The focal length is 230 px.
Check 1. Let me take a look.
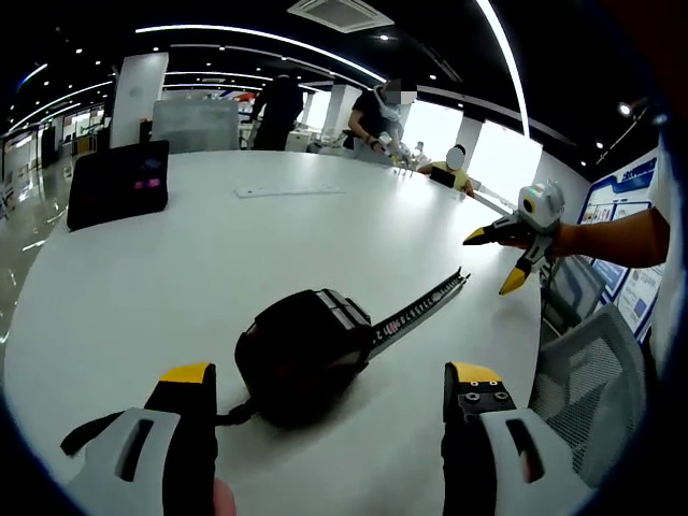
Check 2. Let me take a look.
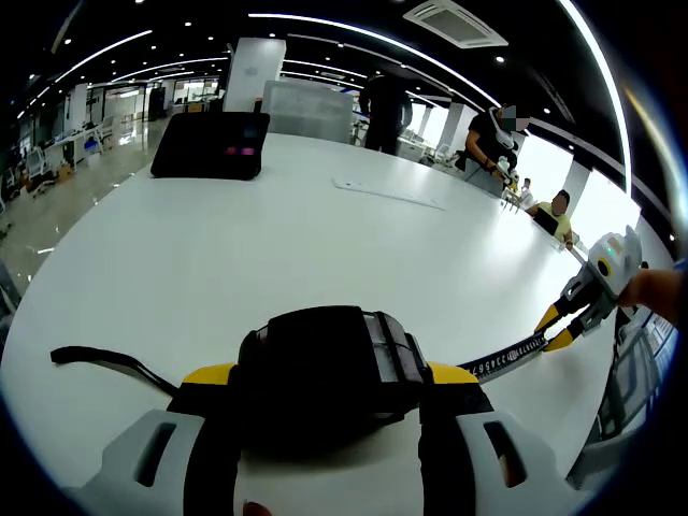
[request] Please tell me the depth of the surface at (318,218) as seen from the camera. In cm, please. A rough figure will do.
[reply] Roughly 33 cm from the viewpoint.
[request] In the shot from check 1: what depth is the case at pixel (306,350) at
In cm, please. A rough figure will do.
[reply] About 10 cm from the camera.
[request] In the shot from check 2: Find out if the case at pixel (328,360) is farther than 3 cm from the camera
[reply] Yes.
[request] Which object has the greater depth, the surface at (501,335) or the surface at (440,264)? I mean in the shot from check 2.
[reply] The surface at (440,264).
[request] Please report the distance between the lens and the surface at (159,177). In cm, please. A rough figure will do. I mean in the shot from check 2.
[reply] Around 33 cm.
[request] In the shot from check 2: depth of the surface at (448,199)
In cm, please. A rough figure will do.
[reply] Its depth is about 65 cm.
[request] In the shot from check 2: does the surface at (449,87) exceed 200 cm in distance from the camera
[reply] Yes.
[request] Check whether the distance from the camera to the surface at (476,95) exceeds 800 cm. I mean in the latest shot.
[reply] No.
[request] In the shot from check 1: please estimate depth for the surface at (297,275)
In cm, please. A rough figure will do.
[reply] Close to 28 cm.
